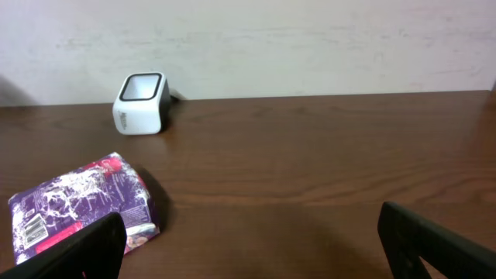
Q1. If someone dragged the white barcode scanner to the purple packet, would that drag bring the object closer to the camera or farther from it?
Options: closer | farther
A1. closer

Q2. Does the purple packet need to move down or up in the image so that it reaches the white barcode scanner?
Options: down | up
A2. up

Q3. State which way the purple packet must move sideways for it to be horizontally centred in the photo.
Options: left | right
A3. right

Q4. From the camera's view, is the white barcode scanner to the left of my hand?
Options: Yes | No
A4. Yes

